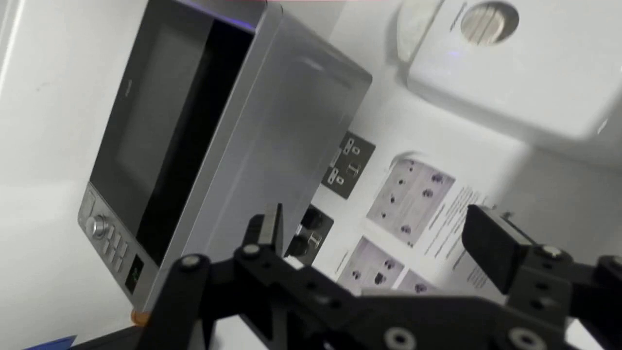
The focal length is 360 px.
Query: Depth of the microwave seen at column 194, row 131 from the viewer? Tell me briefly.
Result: 44.4 cm.
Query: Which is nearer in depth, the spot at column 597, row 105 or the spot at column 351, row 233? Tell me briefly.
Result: Looks like the spot at column 597, row 105.
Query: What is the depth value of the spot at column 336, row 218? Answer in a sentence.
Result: I'd say 84.0 cm.
